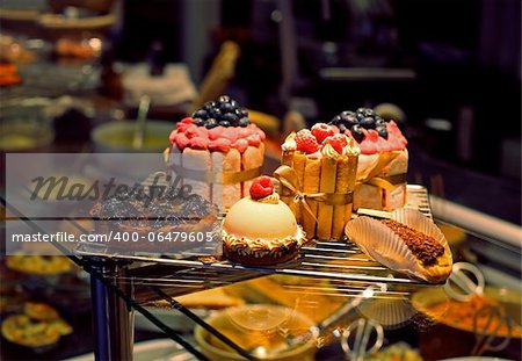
larger camera distance the paper cupcake liner or the bowl at (125,136) - the bowl
the paper cupcake liner width estimate - 5.2 cm
longest side of the cake at (154,221) - 10.6 cm
